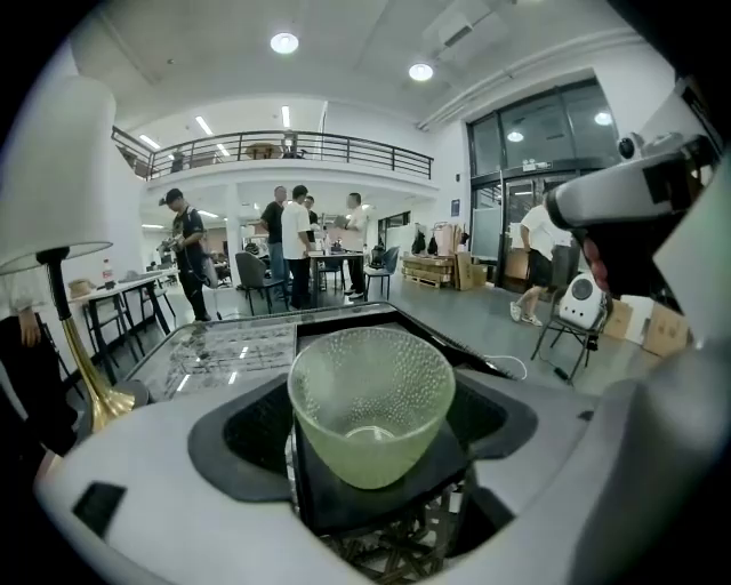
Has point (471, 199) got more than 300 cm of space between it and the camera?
yep

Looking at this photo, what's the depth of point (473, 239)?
About 399.1 cm from the camera.

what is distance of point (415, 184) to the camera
Its depth is about 418.5 cm.

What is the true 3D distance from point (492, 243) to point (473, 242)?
Close to 56.9 cm.

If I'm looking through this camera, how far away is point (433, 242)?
Roughly 471.8 cm.

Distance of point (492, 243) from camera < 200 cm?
nope

